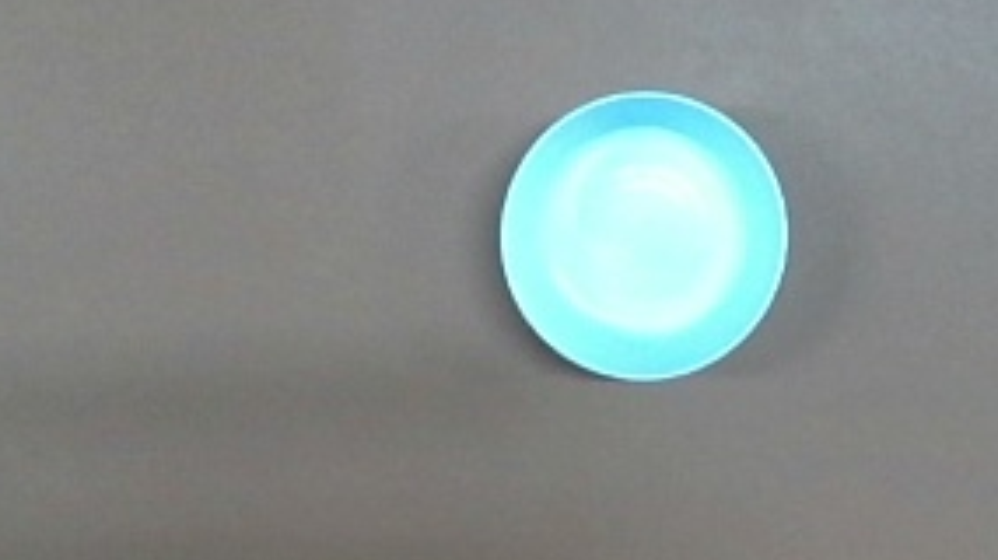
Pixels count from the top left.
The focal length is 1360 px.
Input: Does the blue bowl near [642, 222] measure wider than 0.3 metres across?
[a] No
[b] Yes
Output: [a]
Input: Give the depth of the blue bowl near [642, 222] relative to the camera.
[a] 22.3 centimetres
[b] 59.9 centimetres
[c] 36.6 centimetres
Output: [b]
